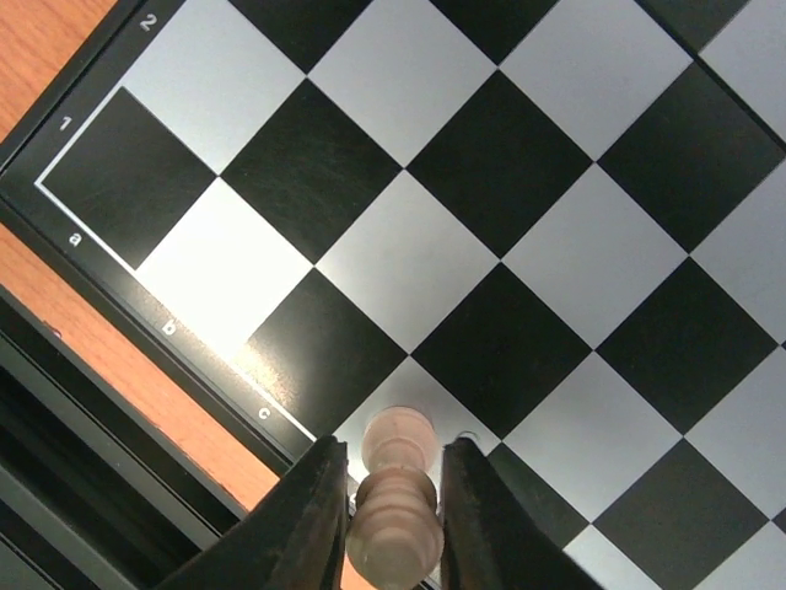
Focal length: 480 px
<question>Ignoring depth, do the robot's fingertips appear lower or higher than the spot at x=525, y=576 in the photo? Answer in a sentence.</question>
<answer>In the photo, the robot's fingertips appear higher than the spot at x=525, y=576.</answer>
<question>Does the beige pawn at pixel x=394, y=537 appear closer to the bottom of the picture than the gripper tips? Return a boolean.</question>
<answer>True.</answer>
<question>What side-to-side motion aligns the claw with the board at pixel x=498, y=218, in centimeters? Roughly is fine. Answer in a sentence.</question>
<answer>Seen from the wrist camera, the board at pixel x=498, y=218 is offset from the fingertips by 2 cm to the right.</answer>
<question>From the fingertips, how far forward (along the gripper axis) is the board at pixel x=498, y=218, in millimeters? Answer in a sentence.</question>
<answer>To be level with the board at pixel x=498, y=218, the gripper must still advance 40 mm.</answer>
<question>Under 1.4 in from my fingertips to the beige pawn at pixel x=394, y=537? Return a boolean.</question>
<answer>True</answer>
